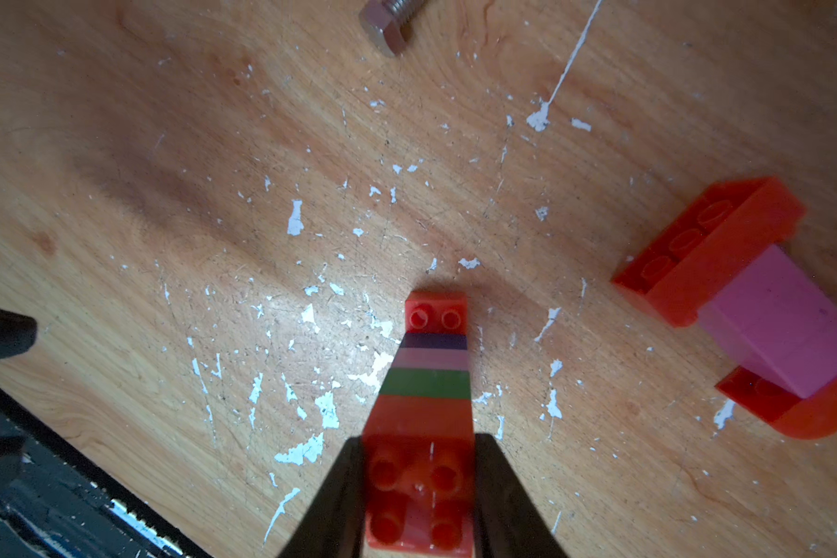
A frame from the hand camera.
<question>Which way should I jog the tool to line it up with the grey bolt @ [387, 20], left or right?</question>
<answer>left</answer>
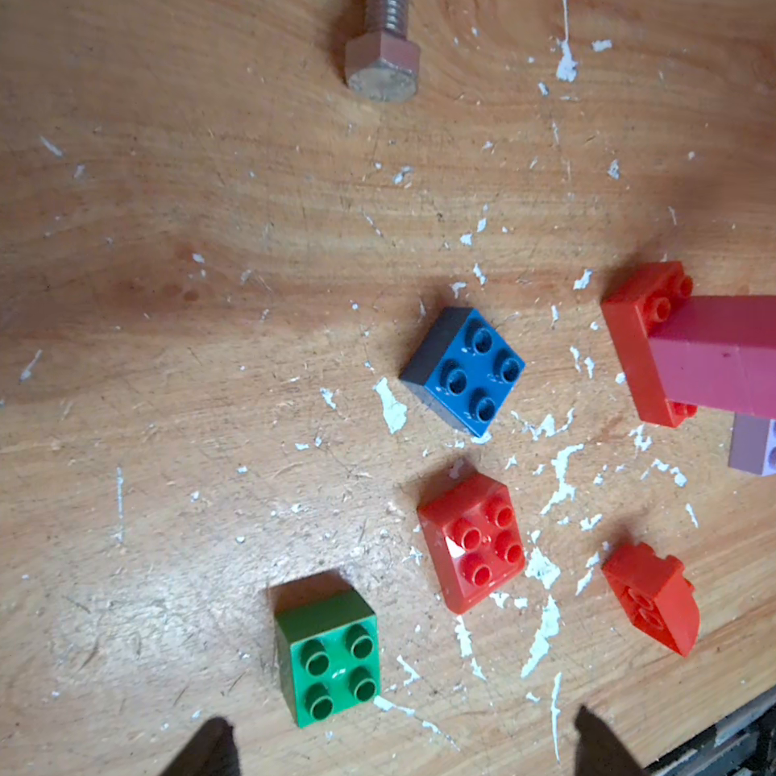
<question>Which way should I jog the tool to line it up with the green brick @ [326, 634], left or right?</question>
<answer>left</answer>
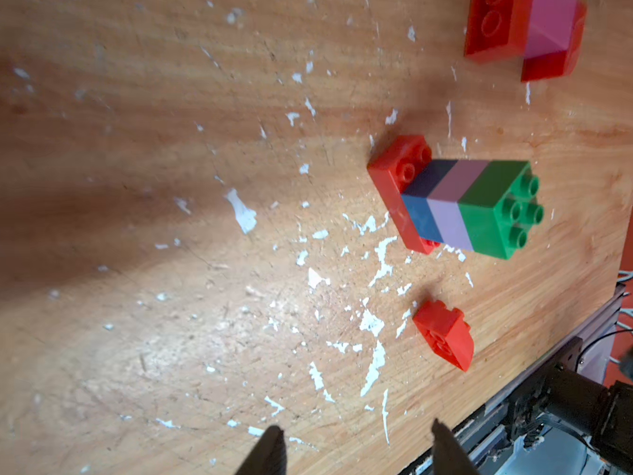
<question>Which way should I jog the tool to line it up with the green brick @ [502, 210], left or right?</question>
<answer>right</answer>
